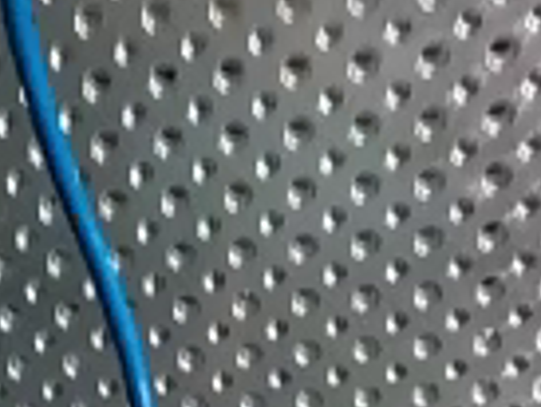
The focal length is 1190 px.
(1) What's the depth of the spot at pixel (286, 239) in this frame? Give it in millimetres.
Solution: Its depth is about 388 mm.
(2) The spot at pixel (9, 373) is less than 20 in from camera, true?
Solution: Yes
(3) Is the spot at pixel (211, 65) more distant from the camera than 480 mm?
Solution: No
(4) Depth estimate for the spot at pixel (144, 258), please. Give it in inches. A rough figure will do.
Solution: The depth is 15 in.
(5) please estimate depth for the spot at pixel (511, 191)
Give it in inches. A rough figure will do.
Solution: Maybe 15 in.
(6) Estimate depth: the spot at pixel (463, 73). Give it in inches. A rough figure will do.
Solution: About 14 in.
